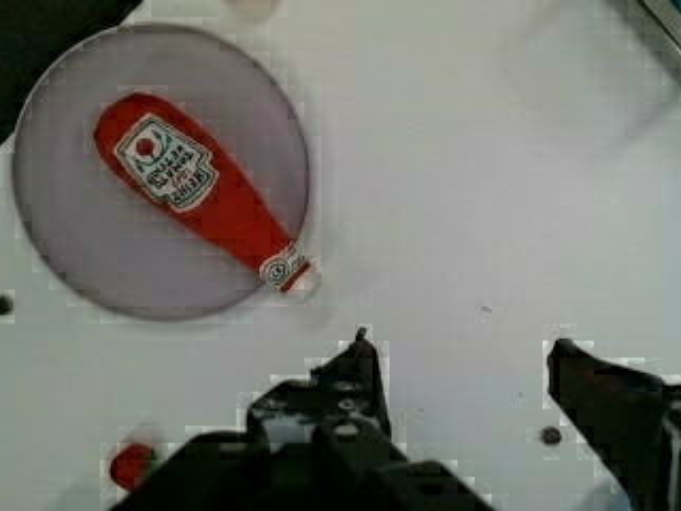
Q: Taking depth into account, what's the distance between the bare white table @ (518, 192) and the spot at pixel (435, 256), in cm?
A: ~9 cm.
Q: how far away is the spot at pixel (675, 324) from the camera in this shot
(in cm)
A: ~55 cm.
Q: Is the camera more than 100 cm away from the spot at pixel (435, 256)? (Y/N)
A: N.
